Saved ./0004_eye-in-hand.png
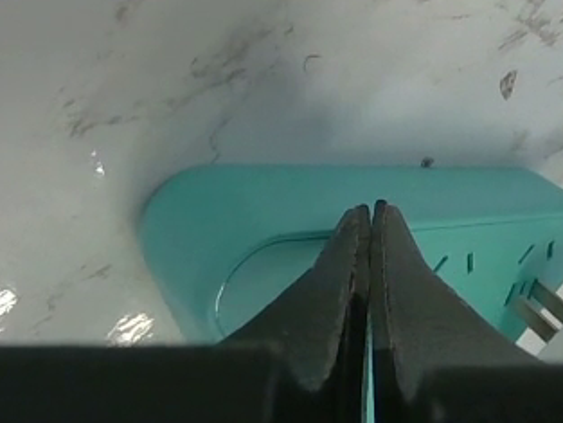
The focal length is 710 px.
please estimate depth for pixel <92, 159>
about 0.144 m
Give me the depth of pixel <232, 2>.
about 0.135 m
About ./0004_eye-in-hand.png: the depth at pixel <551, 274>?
about 0.221 m
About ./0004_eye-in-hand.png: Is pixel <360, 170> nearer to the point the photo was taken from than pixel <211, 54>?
nope
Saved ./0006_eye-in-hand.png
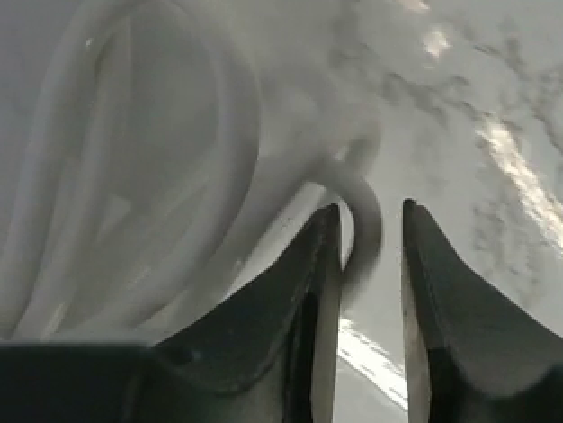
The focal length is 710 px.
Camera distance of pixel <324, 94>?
about 0.161 m
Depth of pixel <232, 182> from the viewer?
about 0.150 m
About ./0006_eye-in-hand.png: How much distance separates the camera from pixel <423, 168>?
about 0.180 m
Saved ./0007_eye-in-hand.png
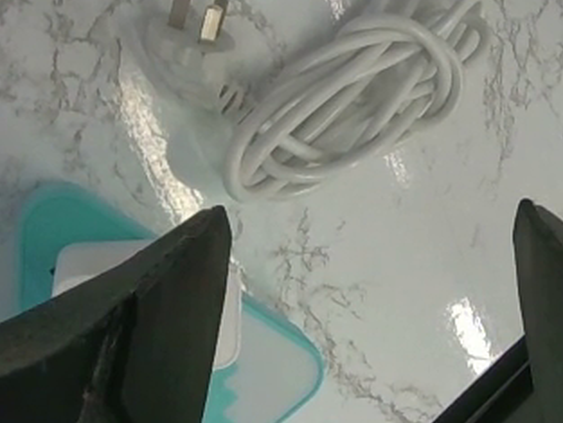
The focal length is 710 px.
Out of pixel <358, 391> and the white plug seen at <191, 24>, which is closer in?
the white plug seen at <191, 24>
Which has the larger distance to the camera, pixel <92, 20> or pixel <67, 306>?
pixel <92, 20>
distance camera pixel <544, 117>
about 0.420 m
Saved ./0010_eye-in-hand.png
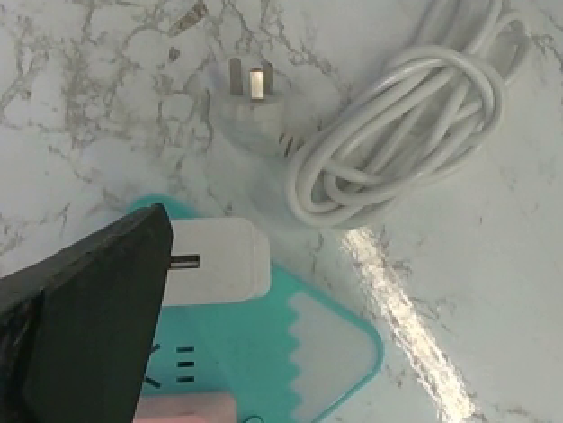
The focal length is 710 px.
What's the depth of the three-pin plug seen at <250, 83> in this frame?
about 0.353 m
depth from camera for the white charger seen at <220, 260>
about 0.271 m
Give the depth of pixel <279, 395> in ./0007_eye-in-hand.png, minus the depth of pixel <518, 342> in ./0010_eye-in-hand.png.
-0.089 m
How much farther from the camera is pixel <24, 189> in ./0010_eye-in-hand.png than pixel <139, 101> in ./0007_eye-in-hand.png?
0.055 m
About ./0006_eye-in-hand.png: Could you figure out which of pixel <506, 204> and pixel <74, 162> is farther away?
pixel <506, 204>
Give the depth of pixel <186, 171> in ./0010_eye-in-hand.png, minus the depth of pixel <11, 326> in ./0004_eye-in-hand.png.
0.203 m
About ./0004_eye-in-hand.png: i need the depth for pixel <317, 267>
about 0.109 m
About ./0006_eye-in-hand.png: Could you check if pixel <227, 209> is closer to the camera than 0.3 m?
yep
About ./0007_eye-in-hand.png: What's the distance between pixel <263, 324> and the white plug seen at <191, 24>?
about 0.129 m
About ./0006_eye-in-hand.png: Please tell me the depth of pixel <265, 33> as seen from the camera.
about 0.149 m
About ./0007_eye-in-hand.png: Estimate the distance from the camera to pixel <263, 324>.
about 0.290 m
